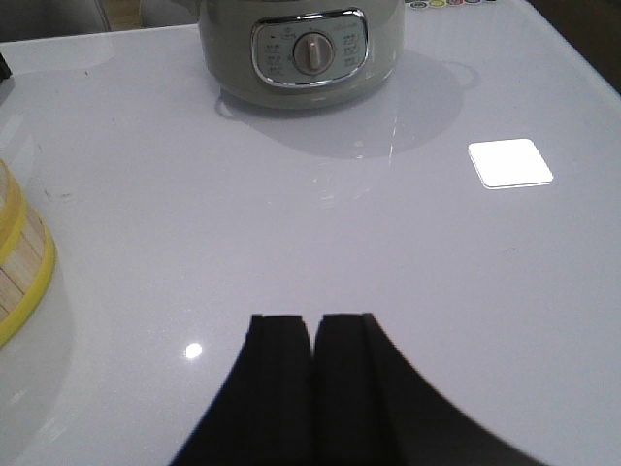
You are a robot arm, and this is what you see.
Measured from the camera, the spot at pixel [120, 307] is 39 centimeters away.
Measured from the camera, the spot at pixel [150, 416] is 32 centimeters away.
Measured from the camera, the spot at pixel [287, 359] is 10 centimeters away.
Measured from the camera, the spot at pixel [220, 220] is 45 centimeters away.
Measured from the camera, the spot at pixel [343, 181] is 48 centimeters away.
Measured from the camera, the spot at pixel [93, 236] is 45 centimeters away.
